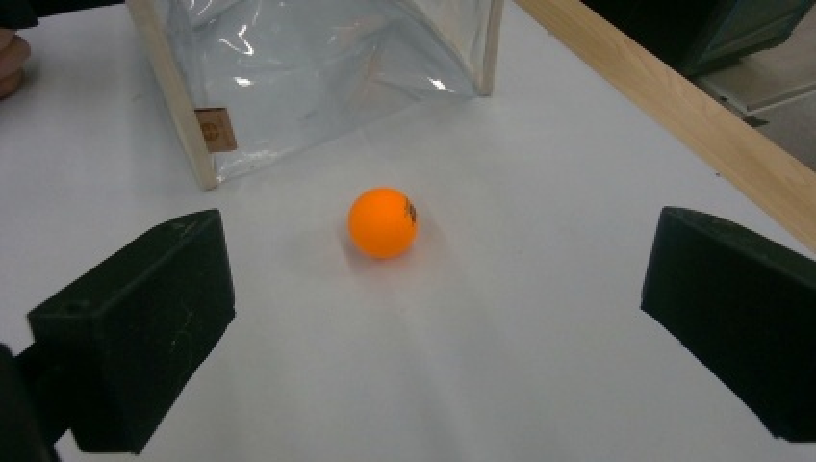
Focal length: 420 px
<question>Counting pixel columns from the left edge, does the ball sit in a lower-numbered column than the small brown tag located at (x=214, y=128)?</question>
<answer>no</answer>
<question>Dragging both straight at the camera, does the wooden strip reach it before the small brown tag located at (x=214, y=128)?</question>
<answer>no</answer>
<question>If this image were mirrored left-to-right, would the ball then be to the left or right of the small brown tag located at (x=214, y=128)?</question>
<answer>left</answer>
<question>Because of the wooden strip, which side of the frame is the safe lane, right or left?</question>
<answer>left</answer>
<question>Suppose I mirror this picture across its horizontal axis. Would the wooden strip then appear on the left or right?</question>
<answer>right</answer>
